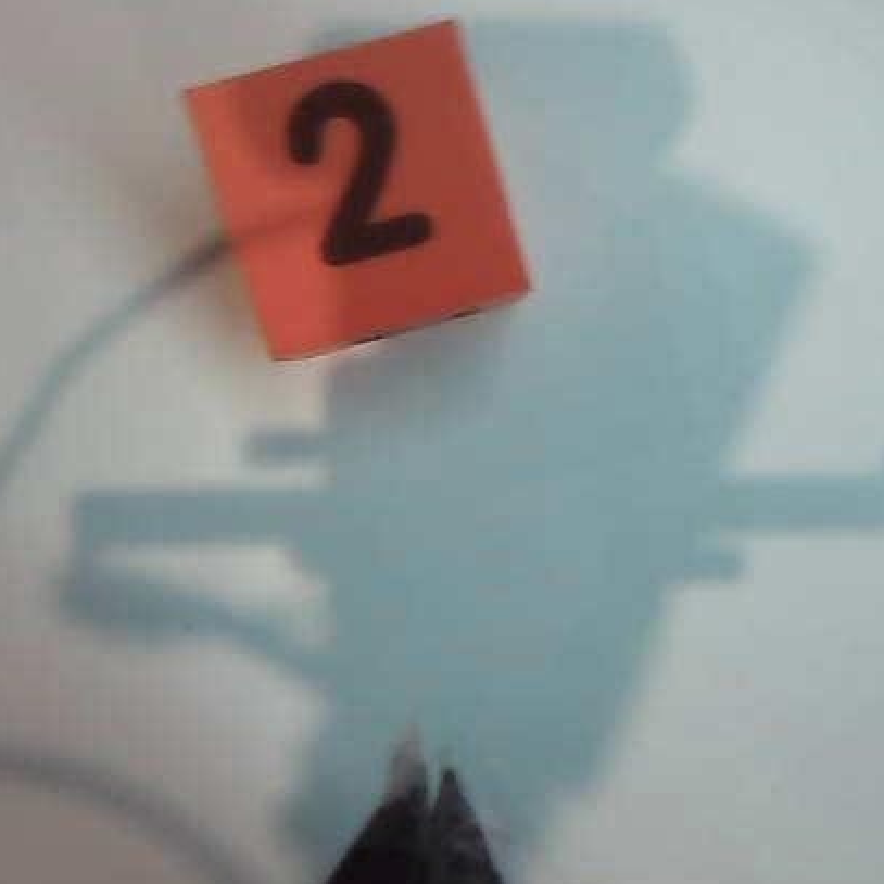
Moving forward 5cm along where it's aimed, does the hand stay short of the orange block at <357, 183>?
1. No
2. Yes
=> 2
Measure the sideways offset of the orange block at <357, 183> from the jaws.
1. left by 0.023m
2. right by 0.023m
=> 1
